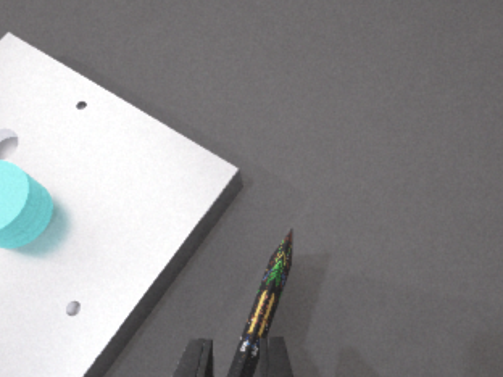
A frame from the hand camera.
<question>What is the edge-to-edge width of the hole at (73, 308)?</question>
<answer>8 millimetres</answer>
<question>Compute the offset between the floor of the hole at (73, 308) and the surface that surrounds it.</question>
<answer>10 millimetres</answer>
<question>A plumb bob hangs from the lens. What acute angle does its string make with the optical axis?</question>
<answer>24 deg</answer>
